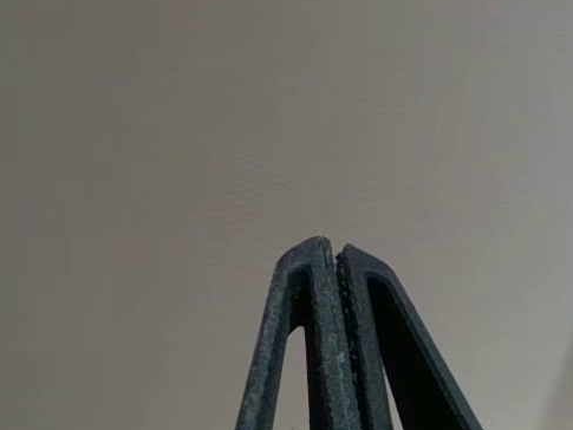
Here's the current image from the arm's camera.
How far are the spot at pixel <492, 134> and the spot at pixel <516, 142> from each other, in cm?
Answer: 1.9
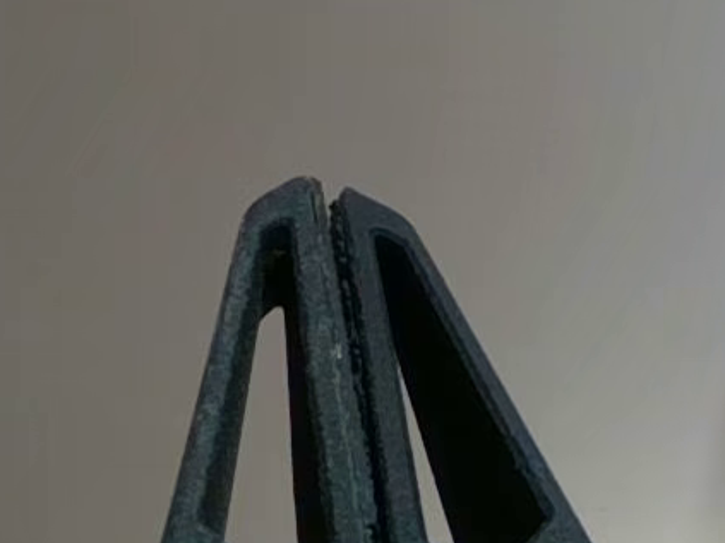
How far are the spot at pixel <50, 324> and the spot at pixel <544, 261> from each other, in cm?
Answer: 28.0
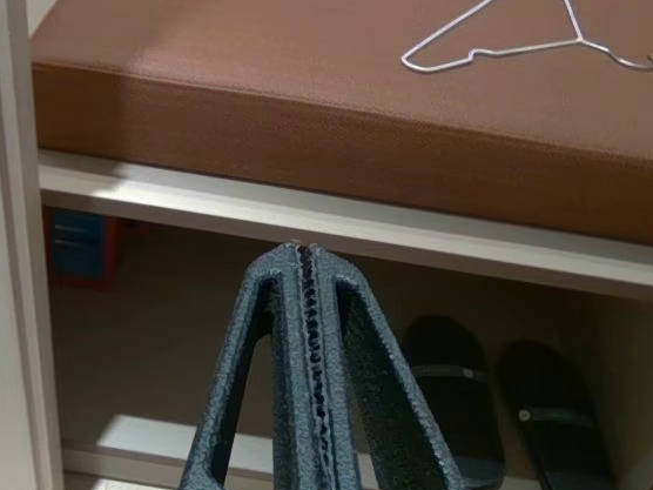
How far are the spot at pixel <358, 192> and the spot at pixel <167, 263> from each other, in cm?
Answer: 50.2
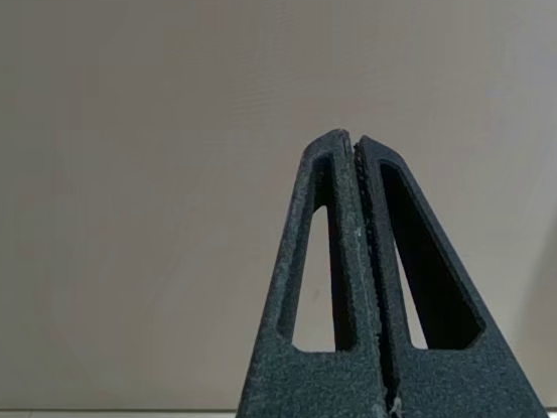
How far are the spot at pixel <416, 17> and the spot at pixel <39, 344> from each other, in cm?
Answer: 58.4
